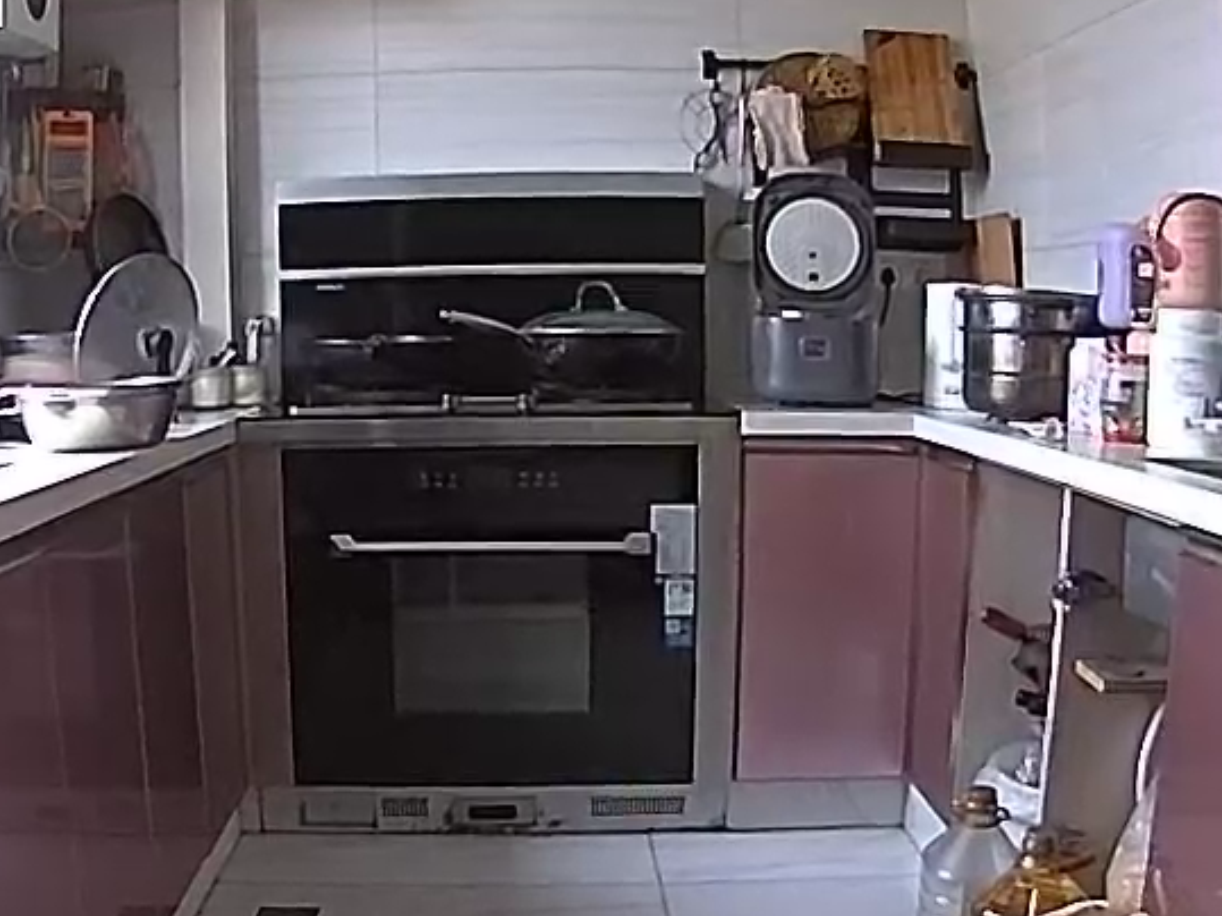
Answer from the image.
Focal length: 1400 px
Quick one: is the built-in oven seen at column 511, row 597 under 0.5 m wide?
=> no
